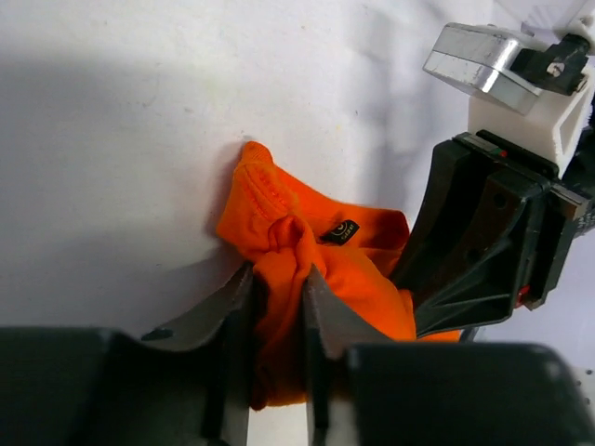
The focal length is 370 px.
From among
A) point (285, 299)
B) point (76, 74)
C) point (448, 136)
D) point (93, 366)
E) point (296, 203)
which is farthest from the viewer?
point (448, 136)

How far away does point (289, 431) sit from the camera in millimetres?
218

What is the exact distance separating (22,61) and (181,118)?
46mm

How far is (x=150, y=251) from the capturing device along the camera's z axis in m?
0.12

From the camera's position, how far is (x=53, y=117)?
95mm

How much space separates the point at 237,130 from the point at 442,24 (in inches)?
10.01

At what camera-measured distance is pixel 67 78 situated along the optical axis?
0.10 meters

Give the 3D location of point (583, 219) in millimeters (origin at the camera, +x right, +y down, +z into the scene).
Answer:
(156, -3, 195)

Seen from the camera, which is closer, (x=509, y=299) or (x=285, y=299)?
(x=285, y=299)

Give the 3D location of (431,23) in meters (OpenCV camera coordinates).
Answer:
(0.109, -0.162, 0.288)

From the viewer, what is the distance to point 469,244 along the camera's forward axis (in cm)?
18.5

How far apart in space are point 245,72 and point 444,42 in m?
0.09

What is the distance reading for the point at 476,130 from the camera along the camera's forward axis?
19.5 centimetres

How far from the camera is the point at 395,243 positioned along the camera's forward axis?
0.844ft

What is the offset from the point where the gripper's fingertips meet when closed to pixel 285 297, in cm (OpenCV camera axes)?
(0.2, 0.7, -2.4)

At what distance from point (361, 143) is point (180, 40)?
13.5 cm

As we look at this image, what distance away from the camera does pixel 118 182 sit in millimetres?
111

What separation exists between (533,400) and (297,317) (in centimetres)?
9.5

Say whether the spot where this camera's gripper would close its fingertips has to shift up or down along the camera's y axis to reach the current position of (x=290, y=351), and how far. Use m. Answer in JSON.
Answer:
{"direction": "down", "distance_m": 0.024}

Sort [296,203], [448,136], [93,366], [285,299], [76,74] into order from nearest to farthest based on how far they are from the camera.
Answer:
[93,366], [76,74], [285,299], [296,203], [448,136]

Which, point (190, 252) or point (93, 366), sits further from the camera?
point (190, 252)

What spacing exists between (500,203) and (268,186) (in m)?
0.11

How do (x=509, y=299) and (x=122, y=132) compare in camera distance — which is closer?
(x=122, y=132)

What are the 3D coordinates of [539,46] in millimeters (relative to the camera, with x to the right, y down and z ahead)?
(95, -70, 141)

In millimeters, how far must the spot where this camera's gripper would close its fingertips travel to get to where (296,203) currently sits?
27

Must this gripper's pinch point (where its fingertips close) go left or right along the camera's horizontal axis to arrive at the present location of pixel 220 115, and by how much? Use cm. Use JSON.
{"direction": "left", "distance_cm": 2.3}

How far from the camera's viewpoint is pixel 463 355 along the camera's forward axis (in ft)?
0.11
